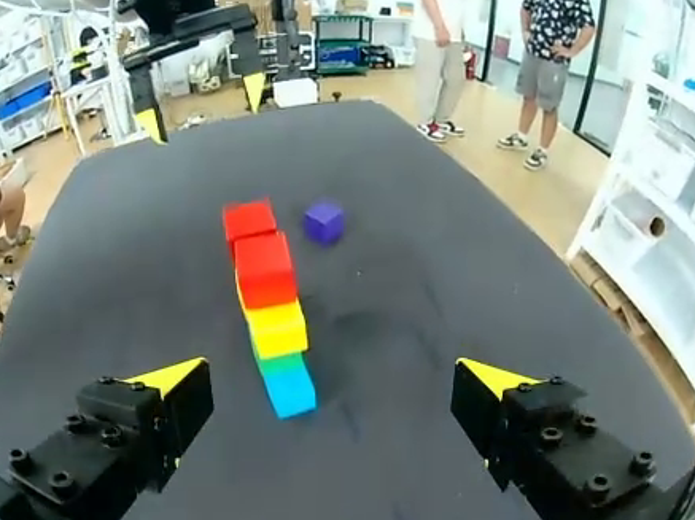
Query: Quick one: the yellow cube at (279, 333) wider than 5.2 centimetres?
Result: No
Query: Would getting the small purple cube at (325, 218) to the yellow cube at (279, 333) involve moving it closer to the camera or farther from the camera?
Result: Closer
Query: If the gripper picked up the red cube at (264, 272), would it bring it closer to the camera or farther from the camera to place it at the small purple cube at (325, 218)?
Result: Farther
